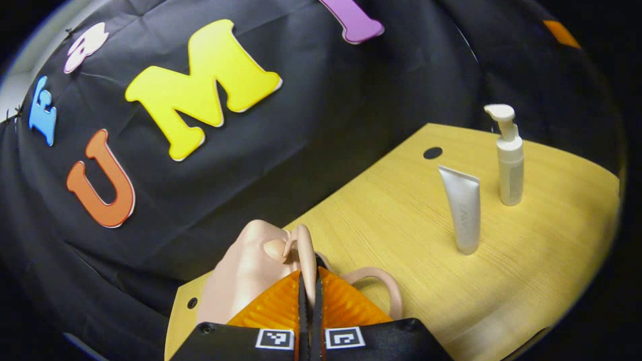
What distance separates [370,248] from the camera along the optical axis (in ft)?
1.125

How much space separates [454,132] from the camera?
1.572 feet

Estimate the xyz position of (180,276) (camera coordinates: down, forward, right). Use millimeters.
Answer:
(391, 563, -494)

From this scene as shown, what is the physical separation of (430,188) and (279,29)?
0.533 metres

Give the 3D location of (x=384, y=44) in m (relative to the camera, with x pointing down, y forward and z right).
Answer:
(-0.438, 0.474, 0.188)

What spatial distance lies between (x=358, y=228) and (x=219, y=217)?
37.2cm

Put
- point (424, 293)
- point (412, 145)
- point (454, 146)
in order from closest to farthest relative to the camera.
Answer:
point (424, 293)
point (454, 146)
point (412, 145)

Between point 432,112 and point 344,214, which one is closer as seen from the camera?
point 344,214

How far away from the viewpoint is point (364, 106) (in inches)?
20.66

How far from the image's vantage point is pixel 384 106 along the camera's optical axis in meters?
0.544

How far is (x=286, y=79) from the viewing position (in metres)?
0.442

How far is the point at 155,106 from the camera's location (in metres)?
0.361

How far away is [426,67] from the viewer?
21.14 inches

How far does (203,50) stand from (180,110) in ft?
0.561

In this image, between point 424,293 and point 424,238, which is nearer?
point 424,293

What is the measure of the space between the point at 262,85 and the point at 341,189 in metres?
0.360

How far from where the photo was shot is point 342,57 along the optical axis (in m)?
0.458

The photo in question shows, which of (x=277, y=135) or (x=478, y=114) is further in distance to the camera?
(x=478, y=114)

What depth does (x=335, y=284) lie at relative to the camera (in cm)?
11.8

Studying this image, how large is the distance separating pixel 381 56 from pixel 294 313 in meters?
0.641

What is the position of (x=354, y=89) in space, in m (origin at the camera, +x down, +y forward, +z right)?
(-0.264, 0.500, 0.089)

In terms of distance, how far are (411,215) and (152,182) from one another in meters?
0.613

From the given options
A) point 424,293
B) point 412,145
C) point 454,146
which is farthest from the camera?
point 412,145
